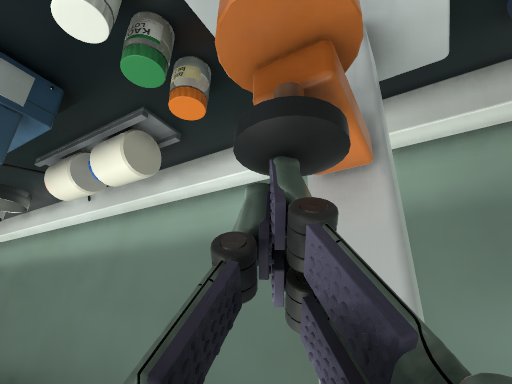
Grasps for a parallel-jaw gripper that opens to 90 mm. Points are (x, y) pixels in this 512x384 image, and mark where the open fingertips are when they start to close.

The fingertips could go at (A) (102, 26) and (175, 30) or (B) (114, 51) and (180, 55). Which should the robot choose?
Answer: B

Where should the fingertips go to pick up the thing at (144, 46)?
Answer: [[115, 42], [177, 66]]

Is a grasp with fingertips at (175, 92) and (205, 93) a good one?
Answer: No

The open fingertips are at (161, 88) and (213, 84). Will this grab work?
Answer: Yes

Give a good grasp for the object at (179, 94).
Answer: [[163, 86], [215, 98]]

